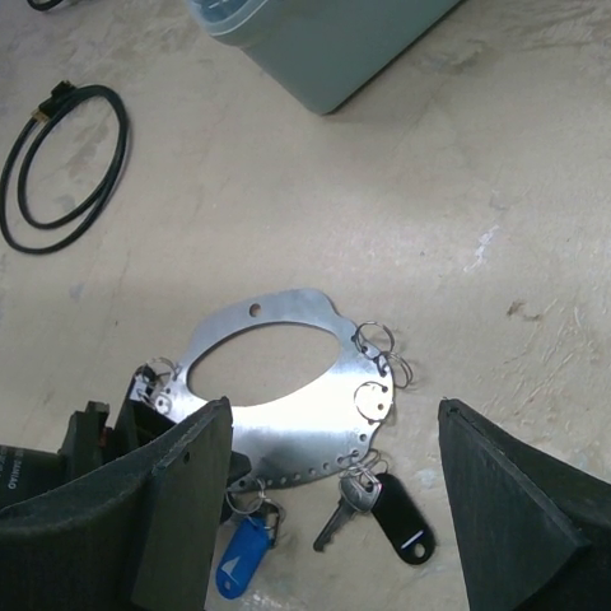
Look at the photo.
Along the approach direction, how far must the gripper still advance to reach the blue tag seen at (251, 541)?
0.038 metres.
Is the silver key seen at (360, 493) sitting left or right of the fingertips?
Right.
How much further along its pointing direction must the tool tip go to reach the level of the black tag seen at (401, 521)?
0.032 metres.
In the photo, does the black tag seen at (401, 521) appear to the left of the hand? Write 1 for yes and 0 for no.
0
How much approach distance remains between the fingertips and the silver key seen at (360, 493)?
0.050 metres.
